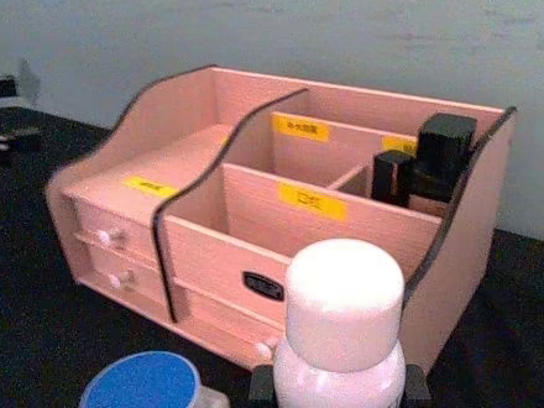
**Question:** Is the breadth of the lid at <344, 288> smaller than 2cm?
**Answer:** No

**Question:** Checking: how far is the bottle at <338, 356> from my camera right now (centimetres)? Reply in plain English.
**Answer:** Its depth is about 13.0cm.

**Question:** How far does the lid at <344, 288> lie from the point of view of this shot (centimetres)? Reply in plain English.
**Answer:** Looks like 12.5cm.

